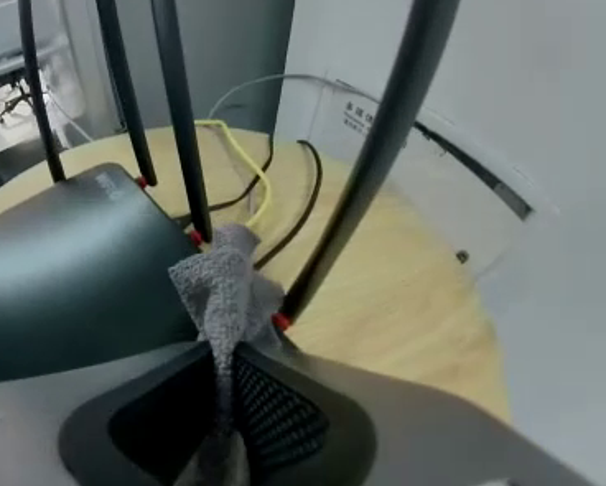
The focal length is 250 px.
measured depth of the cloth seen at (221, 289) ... 10.6 cm.
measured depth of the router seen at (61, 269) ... 10.7 cm.
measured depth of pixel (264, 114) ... 62.9 cm.
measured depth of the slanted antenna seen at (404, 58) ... 5.0 cm.
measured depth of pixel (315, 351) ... 17.9 cm.
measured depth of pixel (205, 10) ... 29.8 cm.
